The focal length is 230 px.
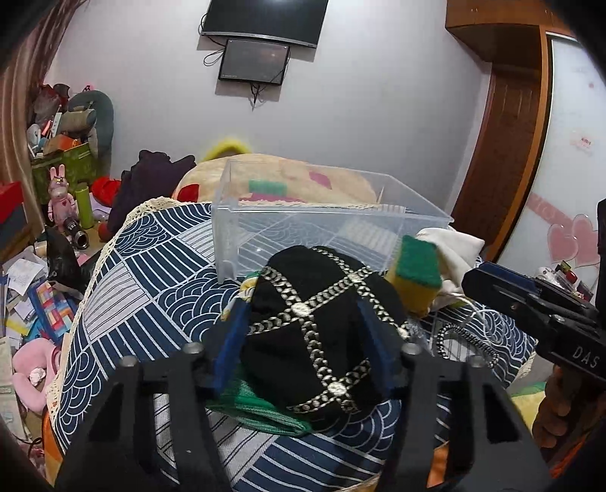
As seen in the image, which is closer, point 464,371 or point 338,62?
point 464,371

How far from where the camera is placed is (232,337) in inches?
3.31

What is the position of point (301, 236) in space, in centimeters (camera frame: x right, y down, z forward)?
(-0.2, -0.7, 19.7)

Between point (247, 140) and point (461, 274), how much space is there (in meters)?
1.51

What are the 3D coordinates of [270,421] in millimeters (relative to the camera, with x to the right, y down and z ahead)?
(-18, 97, 100)

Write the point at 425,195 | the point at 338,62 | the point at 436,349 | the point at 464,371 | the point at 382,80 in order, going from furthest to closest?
1. the point at 425,195
2. the point at 382,80
3. the point at 338,62
4. the point at 436,349
5. the point at 464,371

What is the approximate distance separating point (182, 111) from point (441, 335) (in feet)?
5.33

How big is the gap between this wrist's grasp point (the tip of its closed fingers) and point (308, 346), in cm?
3.0

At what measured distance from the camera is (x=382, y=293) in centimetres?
13.7

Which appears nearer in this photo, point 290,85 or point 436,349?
point 436,349

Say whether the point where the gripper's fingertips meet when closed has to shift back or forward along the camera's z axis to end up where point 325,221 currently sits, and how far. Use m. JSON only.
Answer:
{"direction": "forward", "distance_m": 0.062}

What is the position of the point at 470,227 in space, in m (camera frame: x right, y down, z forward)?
(1.607, -0.169, 1.819)

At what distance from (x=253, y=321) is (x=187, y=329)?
79 millimetres

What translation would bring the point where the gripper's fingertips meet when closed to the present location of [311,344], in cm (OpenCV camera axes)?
(0.4, 1.3, -2.6)

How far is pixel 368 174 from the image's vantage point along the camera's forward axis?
1.144 ft

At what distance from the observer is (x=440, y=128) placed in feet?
5.27

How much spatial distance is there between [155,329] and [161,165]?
704 millimetres

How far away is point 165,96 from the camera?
3.487ft

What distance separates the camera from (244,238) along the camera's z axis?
18.4 centimetres

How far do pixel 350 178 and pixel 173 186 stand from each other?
0.54 meters

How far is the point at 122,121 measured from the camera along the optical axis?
103.7cm

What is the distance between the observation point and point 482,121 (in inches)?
60.32

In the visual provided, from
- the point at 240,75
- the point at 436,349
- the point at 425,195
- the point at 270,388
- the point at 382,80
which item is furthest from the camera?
the point at 425,195

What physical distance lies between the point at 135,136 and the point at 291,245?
1.63 metres

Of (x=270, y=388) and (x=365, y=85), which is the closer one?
(x=270, y=388)

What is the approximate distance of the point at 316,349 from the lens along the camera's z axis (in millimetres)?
104

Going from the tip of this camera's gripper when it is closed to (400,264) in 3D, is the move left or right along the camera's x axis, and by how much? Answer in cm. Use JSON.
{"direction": "right", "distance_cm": 6.8}
